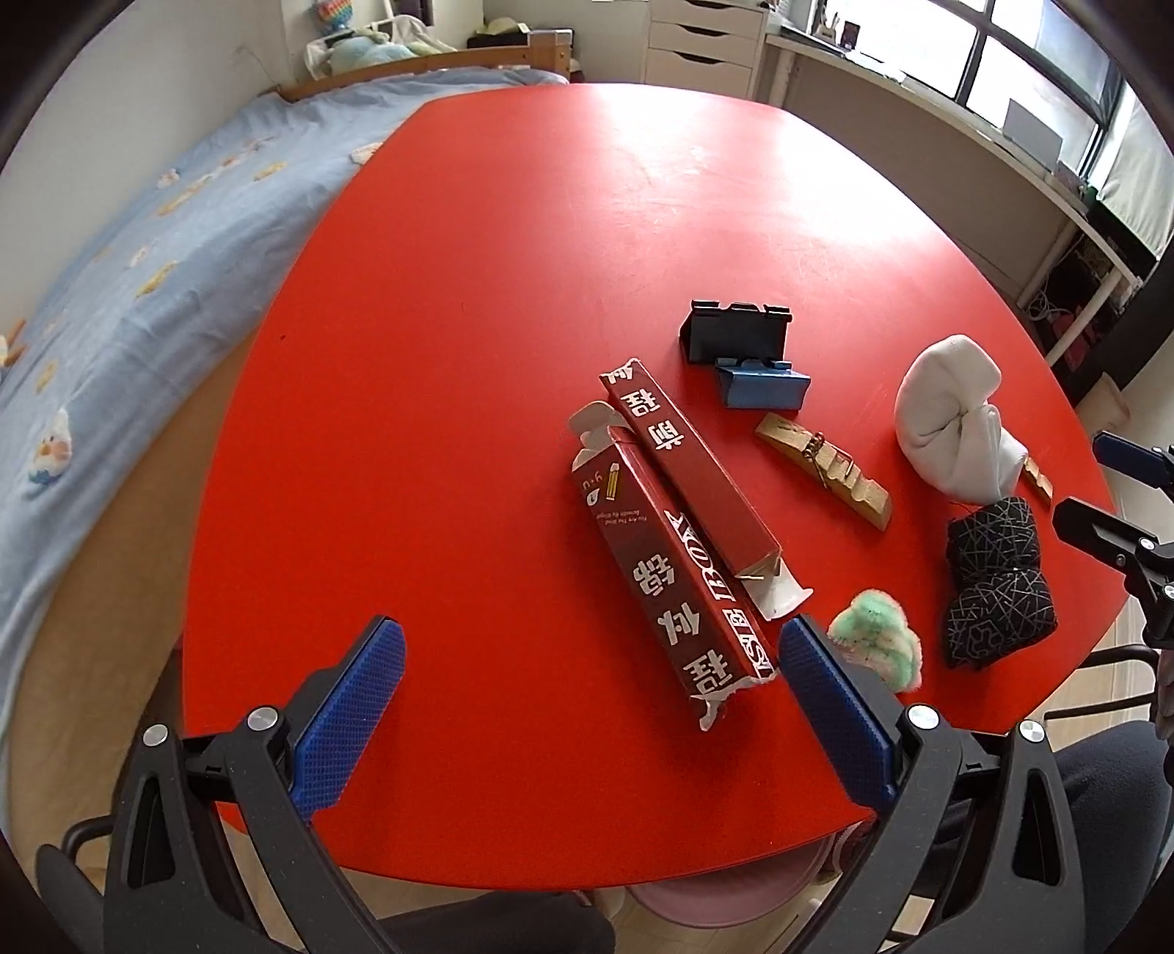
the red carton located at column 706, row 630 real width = 22 millimeters
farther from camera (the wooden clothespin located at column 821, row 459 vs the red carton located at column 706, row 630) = the wooden clothespin
